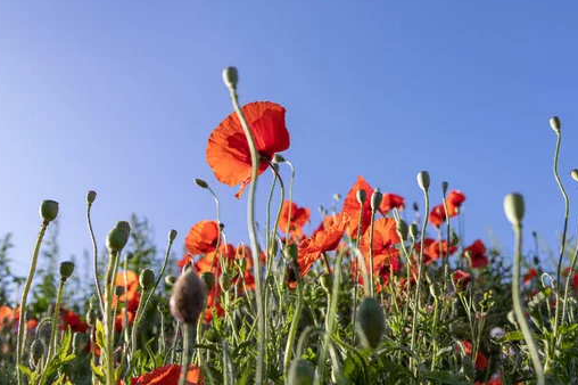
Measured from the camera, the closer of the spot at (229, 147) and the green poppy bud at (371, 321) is the green poppy bud at (371, 321).
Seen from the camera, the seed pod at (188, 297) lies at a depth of 36.5 centimetres.
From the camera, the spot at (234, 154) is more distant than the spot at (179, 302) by 24.3 centimetres.
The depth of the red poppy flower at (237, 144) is 60.1 centimetres.
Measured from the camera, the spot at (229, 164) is 61.7 centimetres away.
